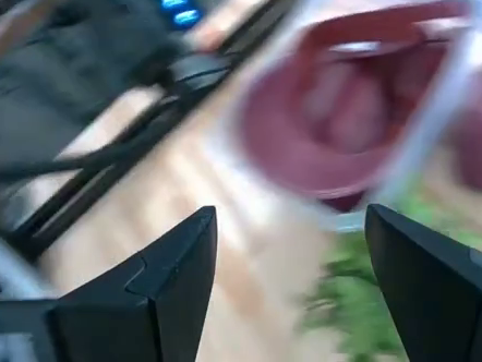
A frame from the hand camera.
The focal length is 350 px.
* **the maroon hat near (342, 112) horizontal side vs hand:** right
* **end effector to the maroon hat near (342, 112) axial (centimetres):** 25.6
